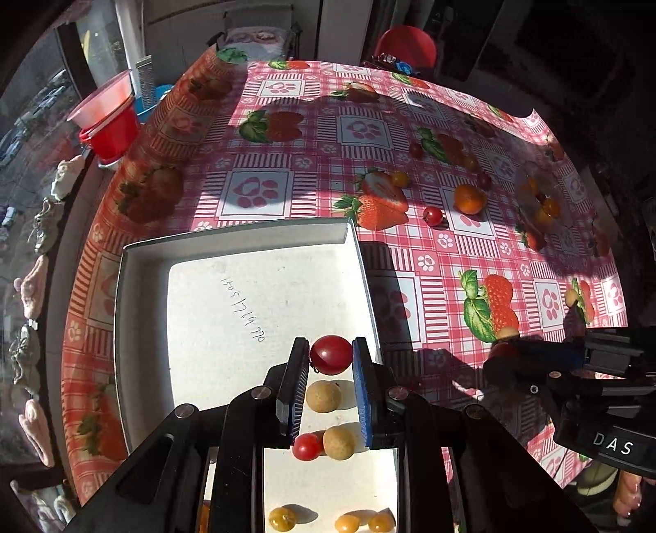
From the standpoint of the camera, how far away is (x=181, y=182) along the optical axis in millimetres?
240

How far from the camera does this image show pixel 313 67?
0.365m

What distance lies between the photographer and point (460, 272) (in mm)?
243

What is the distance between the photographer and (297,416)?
0.077m

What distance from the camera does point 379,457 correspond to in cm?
17.2

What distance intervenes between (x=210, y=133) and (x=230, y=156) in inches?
2.60

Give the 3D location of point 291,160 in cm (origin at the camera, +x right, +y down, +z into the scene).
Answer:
(-4.6, -13.8, 26.8)

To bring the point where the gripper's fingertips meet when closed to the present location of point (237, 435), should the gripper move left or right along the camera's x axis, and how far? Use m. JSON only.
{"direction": "left", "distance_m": 0.026}

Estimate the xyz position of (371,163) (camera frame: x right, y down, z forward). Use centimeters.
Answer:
(4.9, -13.9, 27.8)

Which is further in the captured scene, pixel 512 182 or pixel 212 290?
pixel 512 182

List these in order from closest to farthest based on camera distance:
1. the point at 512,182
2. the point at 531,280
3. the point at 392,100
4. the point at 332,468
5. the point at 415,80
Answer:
the point at 332,468, the point at 531,280, the point at 512,182, the point at 392,100, the point at 415,80

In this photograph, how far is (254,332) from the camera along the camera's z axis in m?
0.194

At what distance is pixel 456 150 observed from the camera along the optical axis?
319 millimetres

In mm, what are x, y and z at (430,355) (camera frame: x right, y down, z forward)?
(90, 69, 210)

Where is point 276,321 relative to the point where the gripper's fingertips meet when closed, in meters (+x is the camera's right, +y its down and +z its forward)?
(-0.044, -0.001, 0.069)

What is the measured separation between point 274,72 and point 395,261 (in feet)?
1.379

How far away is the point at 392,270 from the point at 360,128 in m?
0.210

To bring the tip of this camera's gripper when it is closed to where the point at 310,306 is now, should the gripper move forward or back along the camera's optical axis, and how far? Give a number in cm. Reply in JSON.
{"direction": "forward", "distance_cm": 7.7}

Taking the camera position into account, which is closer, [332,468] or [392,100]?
[332,468]

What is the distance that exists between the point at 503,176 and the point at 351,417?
0.408 meters

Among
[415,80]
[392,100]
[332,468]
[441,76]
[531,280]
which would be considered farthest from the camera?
[441,76]

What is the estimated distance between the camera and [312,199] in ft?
0.822

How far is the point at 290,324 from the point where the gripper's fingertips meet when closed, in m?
0.077

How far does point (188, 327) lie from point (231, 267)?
6.5 cm

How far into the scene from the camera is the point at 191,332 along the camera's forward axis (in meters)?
0.186

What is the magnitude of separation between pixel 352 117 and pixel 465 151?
183 mm

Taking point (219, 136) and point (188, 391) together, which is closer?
point (188, 391)
